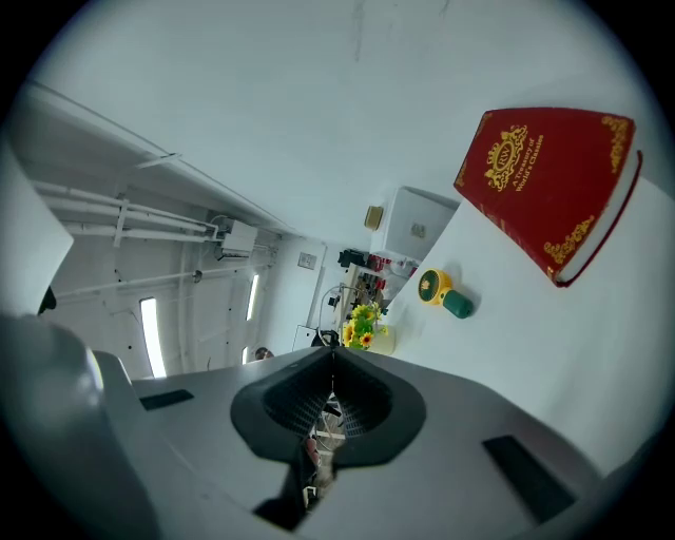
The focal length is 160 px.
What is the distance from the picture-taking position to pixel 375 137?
0.395 metres

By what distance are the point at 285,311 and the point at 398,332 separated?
5.183 metres

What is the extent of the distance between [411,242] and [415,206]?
16.5 centimetres

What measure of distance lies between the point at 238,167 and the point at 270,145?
421mm

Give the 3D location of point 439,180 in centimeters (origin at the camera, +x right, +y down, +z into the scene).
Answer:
(38.6, -32.9, 50.1)

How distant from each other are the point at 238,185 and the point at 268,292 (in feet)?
14.864

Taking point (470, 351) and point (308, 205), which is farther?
point (308, 205)

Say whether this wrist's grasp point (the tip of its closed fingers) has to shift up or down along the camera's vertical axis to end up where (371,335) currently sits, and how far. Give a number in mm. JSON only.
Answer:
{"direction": "down", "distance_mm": 135}

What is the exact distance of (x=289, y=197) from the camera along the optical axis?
1.258m

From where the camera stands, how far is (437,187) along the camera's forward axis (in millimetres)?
547

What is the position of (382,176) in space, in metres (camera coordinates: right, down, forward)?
(0.191, -0.388, 0.613)

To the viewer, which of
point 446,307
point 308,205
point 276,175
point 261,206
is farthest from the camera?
point 261,206

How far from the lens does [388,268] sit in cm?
181.7

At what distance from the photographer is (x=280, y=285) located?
5.158 meters

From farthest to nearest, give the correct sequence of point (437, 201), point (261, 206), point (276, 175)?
point (261, 206) > point (276, 175) > point (437, 201)

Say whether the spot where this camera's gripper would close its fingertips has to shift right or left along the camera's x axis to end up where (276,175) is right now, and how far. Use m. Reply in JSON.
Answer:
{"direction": "left", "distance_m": 0.353}

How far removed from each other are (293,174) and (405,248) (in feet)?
2.296

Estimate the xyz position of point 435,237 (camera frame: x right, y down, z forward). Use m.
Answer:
(0.441, -0.135, 0.650)

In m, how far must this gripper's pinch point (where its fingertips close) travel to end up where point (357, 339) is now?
0.401

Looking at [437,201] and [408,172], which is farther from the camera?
[437,201]

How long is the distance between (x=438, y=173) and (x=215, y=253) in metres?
3.279

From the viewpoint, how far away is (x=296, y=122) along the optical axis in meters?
0.390

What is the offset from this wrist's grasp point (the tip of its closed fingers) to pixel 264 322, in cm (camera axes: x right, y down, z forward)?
(-248.6, 180.9, 491.0)

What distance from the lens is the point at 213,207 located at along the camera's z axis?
214.8cm

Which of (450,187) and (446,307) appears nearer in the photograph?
(446,307)

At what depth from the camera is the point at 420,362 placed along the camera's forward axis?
317 mm

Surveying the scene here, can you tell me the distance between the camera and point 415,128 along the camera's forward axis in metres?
0.310
